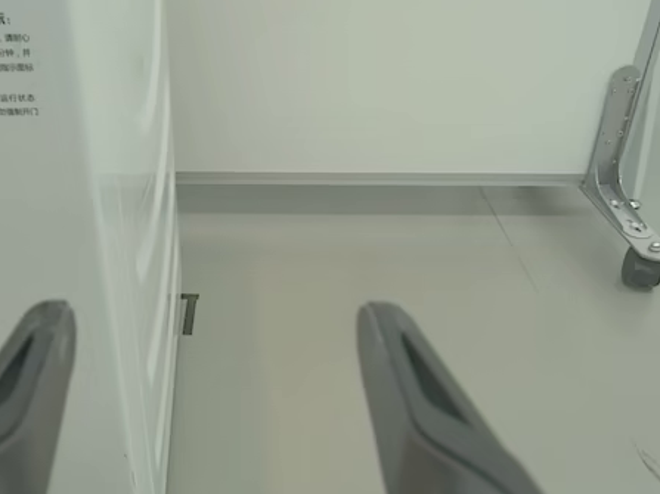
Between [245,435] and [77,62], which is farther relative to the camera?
[245,435]

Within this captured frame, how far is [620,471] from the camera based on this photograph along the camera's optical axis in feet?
2.262

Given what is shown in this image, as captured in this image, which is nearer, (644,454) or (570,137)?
(644,454)

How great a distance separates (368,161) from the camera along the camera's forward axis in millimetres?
998

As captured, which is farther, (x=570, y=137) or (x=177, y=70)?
(x=570, y=137)

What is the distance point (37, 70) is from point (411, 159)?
0.761 metres

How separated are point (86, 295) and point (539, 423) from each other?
51.9 centimetres

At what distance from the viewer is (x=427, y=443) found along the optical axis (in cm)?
8.3

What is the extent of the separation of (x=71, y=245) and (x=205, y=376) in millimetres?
435

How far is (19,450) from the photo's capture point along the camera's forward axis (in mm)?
73

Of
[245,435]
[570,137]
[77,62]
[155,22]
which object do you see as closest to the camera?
[77,62]

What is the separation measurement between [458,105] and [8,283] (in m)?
0.741

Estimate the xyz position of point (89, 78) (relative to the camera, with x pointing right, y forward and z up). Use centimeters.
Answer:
(-10.0, 29.2, 7.0)

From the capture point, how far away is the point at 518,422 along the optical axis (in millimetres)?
730

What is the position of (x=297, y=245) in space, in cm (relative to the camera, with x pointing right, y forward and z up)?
(-4.4, 96.0, 0.1)

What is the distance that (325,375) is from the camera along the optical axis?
75.5cm

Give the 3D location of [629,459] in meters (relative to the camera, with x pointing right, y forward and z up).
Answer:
(0.261, 0.703, -0.190)

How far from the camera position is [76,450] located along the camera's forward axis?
1.296 feet

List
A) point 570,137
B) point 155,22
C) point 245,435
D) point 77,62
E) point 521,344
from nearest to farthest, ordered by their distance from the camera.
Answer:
point 77,62 < point 155,22 < point 245,435 < point 521,344 < point 570,137

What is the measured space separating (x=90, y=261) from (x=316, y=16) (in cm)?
62.6

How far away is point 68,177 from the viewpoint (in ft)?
0.999

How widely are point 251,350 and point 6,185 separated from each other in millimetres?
497

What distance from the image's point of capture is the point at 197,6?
0.854m
